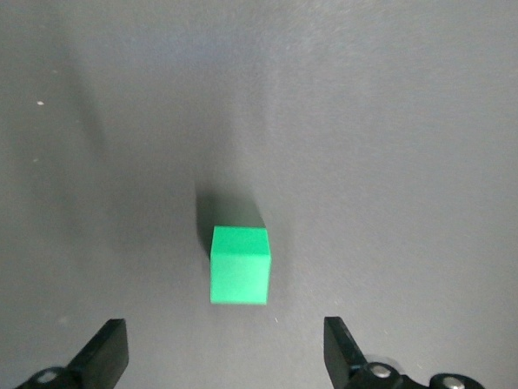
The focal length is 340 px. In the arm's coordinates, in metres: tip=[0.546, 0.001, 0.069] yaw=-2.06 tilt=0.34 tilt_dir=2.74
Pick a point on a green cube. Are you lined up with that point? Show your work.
Green cube: pixel (239, 264)
Where the gripper would land: (228, 290)
Gap right in the image: about 0.008 m
Gap up in the image: about 0.018 m
Image right, in the arm's axes = (cos(yaw), sin(yaw)) = (cos(-2.06), sin(-2.06)) = (-0.470, -0.883)
Image up, in the arm's axes = (-sin(yaw), cos(yaw)) = (0.883, -0.470)
Move = gap right * image right + gap up * image up = 0.008 * (-0.470, -0.883) + 0.018 * (0.883, -0.470) = (0.012, -0.016) m
Target = tip + move = (0.546, 0.001) + (0.012, -0.016) = (0.558, -0.015) m
Length of the move = sqrt(0.012^2 + (-0.016)^2) = 0.02000 m
Lined up (within 0.02 m)? 0.02000 >= 0.02, so no
